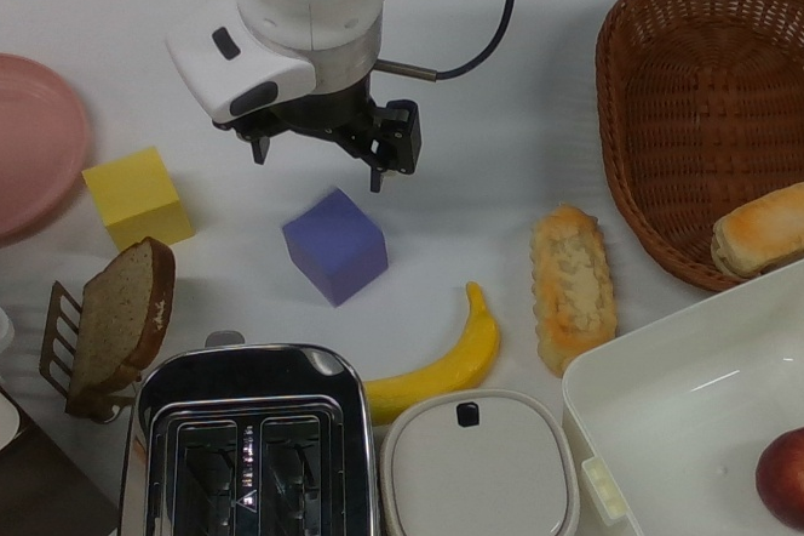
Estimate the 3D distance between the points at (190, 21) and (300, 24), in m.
0.080
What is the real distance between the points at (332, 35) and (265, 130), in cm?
17.0
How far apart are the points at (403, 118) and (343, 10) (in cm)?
14.5
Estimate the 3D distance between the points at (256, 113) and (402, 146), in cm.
11.9
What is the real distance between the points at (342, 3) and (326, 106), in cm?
10.6
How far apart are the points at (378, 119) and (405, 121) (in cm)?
2.0
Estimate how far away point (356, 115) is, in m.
0.744
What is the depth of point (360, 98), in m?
0.720
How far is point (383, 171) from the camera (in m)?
0.818
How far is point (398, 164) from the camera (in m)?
0.792
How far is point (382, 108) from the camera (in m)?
0.753
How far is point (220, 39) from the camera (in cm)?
64.0
